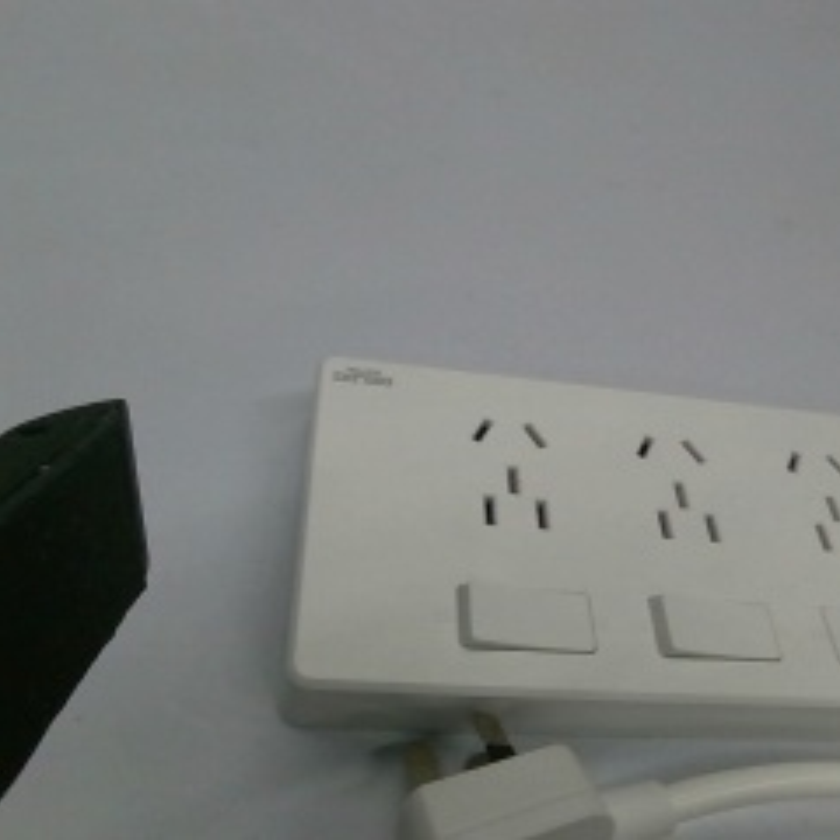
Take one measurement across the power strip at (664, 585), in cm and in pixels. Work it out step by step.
Real size ~ 8.8 cm
Edge pixels: (661, 734), (669, 398)
Size in the image = sqrt((669 - 661)**2 + (734 - 398)**2) = 336 px
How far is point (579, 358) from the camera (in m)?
0.252
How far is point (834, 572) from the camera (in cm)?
18.8
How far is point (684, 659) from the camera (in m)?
0.166
